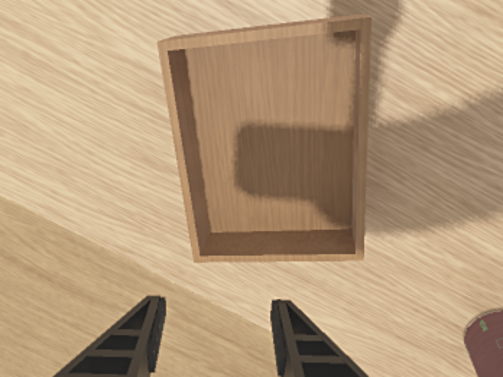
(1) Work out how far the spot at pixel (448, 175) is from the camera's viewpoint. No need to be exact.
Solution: About 322 millimetres.
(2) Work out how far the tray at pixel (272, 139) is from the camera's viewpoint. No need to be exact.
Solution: About 329 millimetres.
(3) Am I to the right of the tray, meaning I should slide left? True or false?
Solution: False.
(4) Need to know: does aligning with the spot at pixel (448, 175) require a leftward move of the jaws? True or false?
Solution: False.
